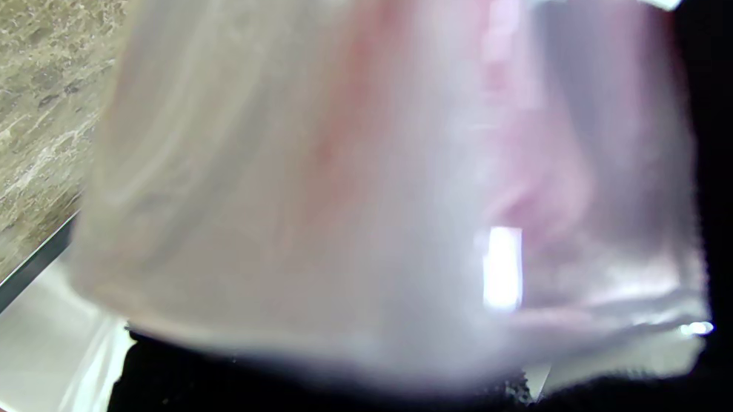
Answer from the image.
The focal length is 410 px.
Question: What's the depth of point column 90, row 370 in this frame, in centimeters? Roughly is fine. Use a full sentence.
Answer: From the viewpoint of this photo, point column 90, row 370 is 49 cm away.

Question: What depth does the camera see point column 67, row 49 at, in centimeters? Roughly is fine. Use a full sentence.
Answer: Looking through the camera, point column 67, row 49 is about 23 cm away.

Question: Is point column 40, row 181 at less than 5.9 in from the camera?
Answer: nope

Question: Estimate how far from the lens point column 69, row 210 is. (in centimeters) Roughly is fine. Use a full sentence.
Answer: From where the picture was taken, point column 69, row 210 is about 42 cm away.

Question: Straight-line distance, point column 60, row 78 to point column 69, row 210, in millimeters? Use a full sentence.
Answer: Point column 69, row 210 lies at a distance from point column 60, row 78 of about 224 mm.

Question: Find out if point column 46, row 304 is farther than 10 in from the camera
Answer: yep

